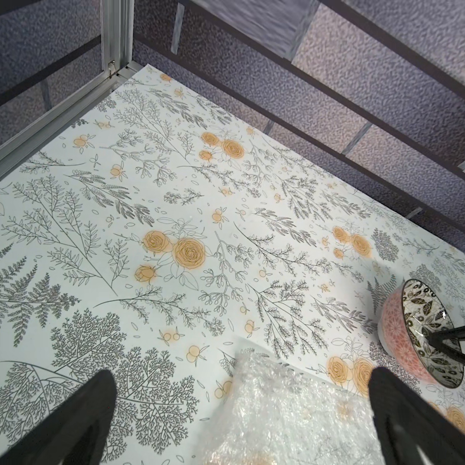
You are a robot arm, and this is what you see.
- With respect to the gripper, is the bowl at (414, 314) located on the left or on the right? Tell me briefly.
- The lateral correction needed for the bowl at (414, 314) is to the right.
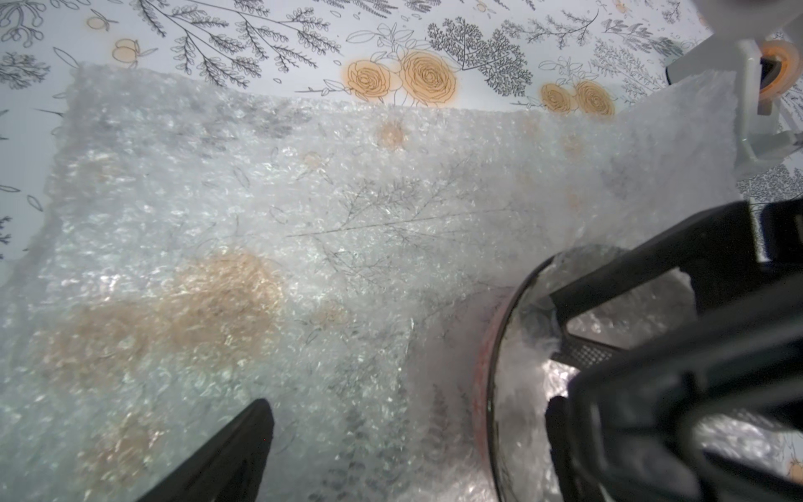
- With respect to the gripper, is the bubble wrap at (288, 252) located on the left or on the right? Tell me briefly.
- The lateral correction needed for the bubble wrap at (288, 252) is to the left.
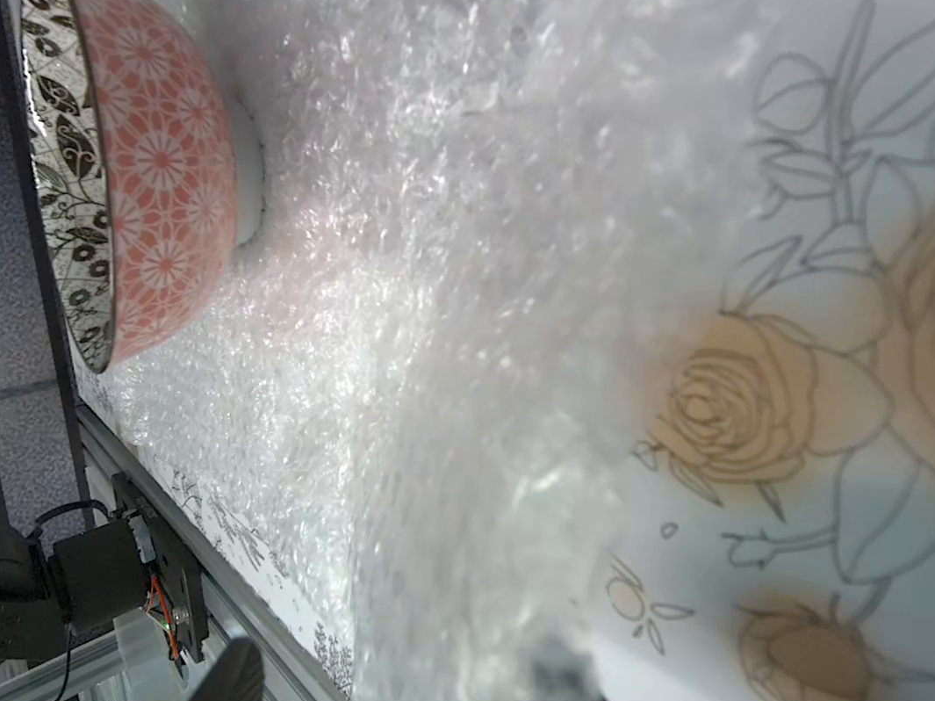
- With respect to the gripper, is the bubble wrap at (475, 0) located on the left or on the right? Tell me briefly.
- The lateral correction needed for the bubble wrap at (475, 0) is to the right.
